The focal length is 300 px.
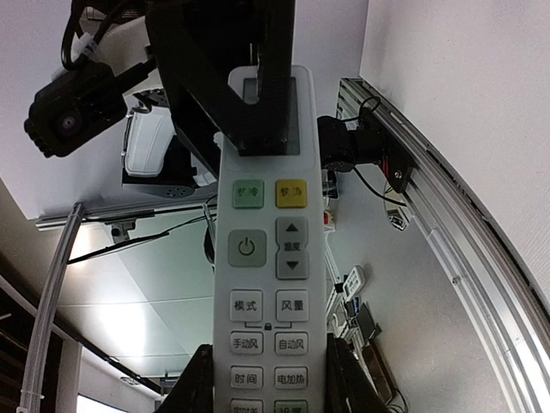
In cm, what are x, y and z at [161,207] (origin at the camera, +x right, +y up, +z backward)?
(-28.6, -0.2, -75.9)

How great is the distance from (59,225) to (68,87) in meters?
0.813

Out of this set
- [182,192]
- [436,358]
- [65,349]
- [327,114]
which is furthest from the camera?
[65,349]

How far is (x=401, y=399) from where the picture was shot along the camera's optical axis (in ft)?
1.585

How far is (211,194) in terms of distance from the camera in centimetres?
75.3

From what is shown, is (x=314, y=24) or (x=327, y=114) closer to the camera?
(x=314, y=24)

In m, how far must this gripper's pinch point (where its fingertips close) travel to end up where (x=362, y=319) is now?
0.666

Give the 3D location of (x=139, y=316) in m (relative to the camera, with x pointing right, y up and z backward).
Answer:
(-0.940, -0.793, -1.914)

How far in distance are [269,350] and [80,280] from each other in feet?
6.278

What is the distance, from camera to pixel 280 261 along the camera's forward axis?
0.288 feet

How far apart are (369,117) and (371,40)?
16.2 centimetres

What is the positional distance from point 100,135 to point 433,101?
667 mm

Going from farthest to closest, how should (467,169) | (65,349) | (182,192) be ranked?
1. (65,349)
2. (182,192)
3. (467,169)

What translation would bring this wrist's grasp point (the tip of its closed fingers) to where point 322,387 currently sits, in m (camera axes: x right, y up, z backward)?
(0.017, -0.003, 0.016)

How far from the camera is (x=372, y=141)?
1.597ft

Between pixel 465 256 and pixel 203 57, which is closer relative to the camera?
pixel 203 57

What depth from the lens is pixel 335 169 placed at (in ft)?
1.625

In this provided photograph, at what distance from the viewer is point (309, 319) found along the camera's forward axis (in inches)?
3.28

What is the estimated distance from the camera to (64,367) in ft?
6.397

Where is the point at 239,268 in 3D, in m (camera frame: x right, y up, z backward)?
(-0.009, -0.019, -0.088)

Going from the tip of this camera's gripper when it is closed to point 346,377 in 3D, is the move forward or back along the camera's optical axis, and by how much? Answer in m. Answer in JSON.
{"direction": "back", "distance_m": 0.024}

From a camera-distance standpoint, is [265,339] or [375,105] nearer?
[265,339]

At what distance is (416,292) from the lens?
17.70 inches

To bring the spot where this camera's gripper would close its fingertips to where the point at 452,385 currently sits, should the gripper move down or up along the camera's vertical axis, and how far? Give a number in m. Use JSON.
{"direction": "down", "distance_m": 0.220}

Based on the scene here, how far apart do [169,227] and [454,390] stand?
80.4cm

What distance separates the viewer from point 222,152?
0.327ft

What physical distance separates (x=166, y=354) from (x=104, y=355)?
27.91 inches
